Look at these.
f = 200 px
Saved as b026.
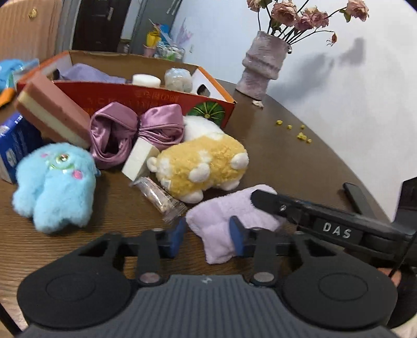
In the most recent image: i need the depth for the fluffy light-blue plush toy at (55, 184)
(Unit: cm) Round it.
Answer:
12
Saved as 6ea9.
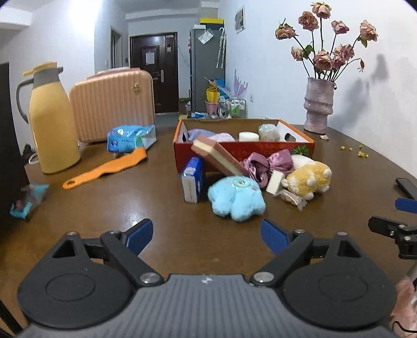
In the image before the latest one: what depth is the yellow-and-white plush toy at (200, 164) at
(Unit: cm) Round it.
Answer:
17
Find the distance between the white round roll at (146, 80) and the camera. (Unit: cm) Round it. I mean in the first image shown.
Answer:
34
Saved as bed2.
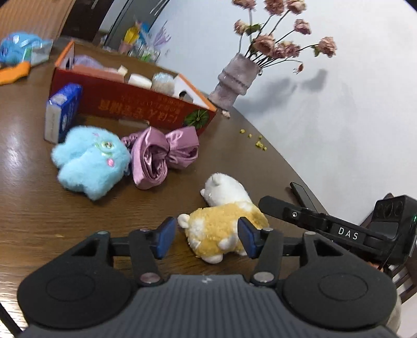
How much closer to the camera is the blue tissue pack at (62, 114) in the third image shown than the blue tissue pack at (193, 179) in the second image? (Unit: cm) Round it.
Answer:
14
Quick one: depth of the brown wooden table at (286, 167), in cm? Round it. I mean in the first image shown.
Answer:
34
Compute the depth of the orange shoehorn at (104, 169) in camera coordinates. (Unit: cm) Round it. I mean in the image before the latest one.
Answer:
43
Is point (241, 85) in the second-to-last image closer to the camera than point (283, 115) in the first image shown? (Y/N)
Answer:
N
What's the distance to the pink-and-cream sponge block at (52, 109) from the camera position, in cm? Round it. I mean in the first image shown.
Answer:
13
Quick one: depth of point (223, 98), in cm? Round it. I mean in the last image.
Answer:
74
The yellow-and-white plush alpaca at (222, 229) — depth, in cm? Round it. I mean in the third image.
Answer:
18
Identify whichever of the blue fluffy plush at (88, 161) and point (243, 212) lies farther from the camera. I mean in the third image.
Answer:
point (243, 212)
